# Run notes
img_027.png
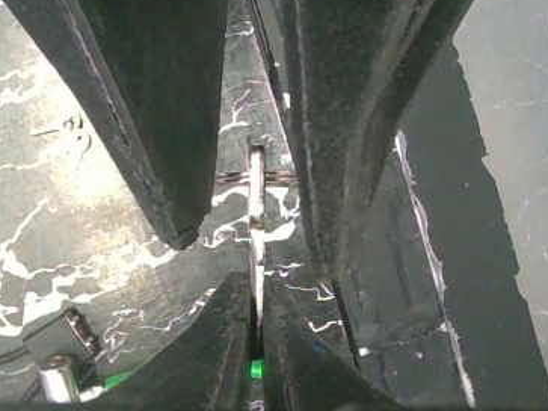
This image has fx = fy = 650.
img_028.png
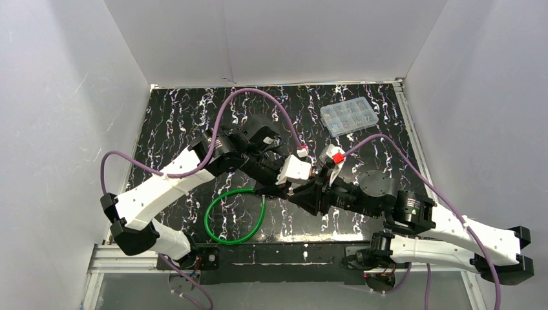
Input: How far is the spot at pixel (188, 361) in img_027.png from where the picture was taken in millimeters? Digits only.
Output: 93
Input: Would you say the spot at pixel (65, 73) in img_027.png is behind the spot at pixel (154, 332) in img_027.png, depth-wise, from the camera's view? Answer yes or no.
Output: no
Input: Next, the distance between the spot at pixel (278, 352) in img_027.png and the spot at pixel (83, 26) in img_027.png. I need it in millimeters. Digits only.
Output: 53
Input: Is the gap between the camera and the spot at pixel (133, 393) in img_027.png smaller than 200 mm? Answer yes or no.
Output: yes
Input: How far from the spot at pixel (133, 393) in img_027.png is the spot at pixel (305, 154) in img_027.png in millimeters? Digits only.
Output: 40
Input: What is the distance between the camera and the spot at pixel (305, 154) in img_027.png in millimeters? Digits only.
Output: 93
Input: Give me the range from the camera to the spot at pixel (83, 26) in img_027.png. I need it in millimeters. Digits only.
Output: 86
